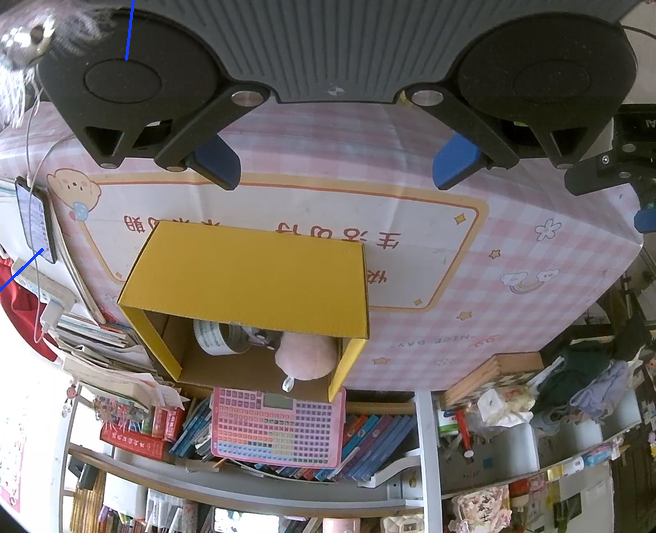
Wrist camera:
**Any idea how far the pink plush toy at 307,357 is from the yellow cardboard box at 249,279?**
The actual distance between the pink plush toy at 307,357 and the yellow cardboard box at 249,279 is close to 13.6 cm.

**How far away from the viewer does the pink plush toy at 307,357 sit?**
Relative to the camera, the pink plush toy at 307,357 sits at a depth of 35.8 cm.

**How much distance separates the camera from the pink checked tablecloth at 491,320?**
The picture puts the pink checked tablecloth at 491,320 at a depth of 47.2 cm.

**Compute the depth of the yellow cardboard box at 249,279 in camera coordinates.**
Seen from the camera, the yellow cardboard box at 249,279 lies at a depth of 27.8 cm.

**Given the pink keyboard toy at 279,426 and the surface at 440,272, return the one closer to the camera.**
Of the surface at 440,272 and the pink keyboard toy at 279,426, the one nearer the lens is the surface at 440,272.

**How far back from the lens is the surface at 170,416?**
The surface at 170,416 is at a depth of 65.6 cm.

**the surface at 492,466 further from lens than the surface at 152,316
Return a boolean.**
True

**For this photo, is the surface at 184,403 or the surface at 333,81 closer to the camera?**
The surface at 184,403 and the surface at 333,81 differ in depth, and the closer of them is the surface at 333,81.

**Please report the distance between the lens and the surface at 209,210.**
Seen from the camera, the surface at 209,210 lies at a depth of 30.4 cm.

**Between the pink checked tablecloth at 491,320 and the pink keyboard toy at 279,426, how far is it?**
The pink checked tablecloth at 491,320 lies at a distance from the pink keyboard toy at 279,426 of about 52.2 cm.

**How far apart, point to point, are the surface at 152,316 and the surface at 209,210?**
Taking depth into account, the surface at 152,316 and the surface at 209,210 are 14.3 cm apart.

